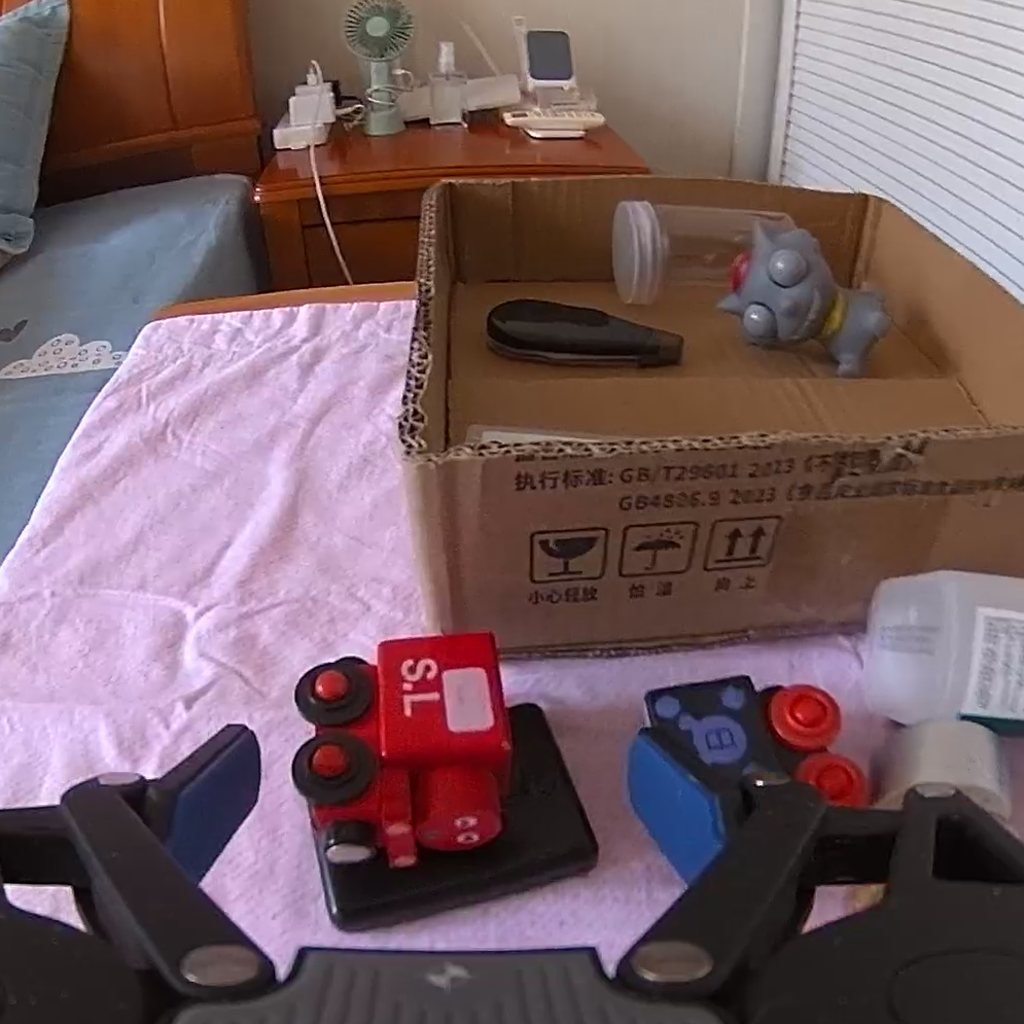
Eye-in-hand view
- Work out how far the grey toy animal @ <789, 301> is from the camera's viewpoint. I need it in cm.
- About 29.1 cm
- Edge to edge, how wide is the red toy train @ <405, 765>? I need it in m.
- About 0.050 m
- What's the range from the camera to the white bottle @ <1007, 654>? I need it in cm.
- About 15.0 cm
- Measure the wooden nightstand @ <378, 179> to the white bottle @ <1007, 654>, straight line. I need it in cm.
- About 83.2 cm
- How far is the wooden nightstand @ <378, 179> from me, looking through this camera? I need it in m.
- About 0.810 m
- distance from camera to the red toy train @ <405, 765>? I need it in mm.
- About 168 mm
